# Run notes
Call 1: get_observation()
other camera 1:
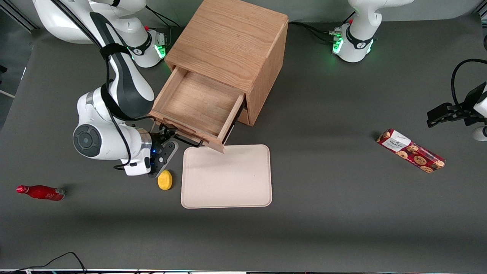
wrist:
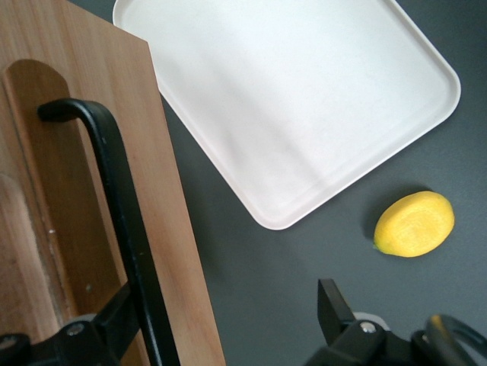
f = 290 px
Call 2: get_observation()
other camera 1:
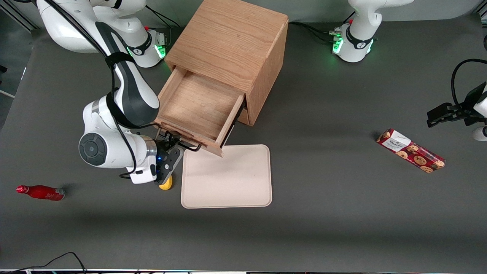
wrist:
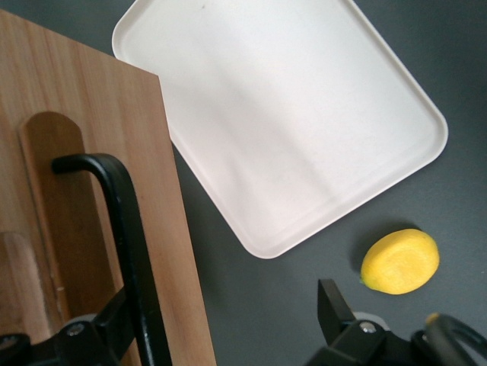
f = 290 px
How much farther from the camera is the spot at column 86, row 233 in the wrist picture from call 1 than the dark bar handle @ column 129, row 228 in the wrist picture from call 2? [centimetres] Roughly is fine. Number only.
2
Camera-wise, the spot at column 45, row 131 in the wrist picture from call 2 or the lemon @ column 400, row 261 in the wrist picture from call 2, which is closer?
spot at column 45, row 131 in the wrist picture from call 2
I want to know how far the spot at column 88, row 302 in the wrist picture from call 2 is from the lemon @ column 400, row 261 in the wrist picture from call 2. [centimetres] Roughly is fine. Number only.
29
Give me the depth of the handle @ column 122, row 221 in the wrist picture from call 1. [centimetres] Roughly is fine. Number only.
12
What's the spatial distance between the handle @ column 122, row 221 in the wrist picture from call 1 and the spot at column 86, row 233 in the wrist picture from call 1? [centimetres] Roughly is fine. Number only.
4
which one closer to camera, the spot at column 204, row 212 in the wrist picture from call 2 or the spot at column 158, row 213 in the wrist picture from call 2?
spot at column 158, row 213 in the wrist picture from call 2
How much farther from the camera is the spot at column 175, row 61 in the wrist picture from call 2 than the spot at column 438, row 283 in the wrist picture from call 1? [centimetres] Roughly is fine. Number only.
5
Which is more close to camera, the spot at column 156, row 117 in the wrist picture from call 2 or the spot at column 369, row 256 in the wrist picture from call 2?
spot at column 156, row 117 in the wrist picture from call 2
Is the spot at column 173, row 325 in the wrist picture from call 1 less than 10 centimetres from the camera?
No.
